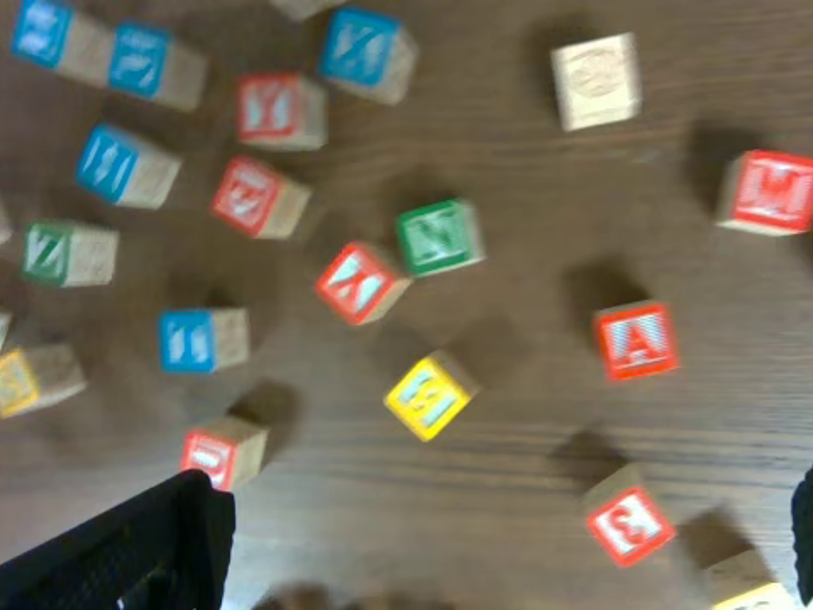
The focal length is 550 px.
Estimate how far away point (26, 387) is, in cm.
30.8
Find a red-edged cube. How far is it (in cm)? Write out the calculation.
Location: (636, 338)
Edge pixels: (599, 348), (671, 333)
Size in pixels = sqrt((671 - 599)**2 + (348 - 333)**2) = 74 px
Real size ~ 3.2 cm
Distance from the camera = focal length * real size / size in pixels = 550 * 3.2 / 74 = 23.8 cm
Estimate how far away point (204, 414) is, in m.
0.325
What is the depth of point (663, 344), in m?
0.244
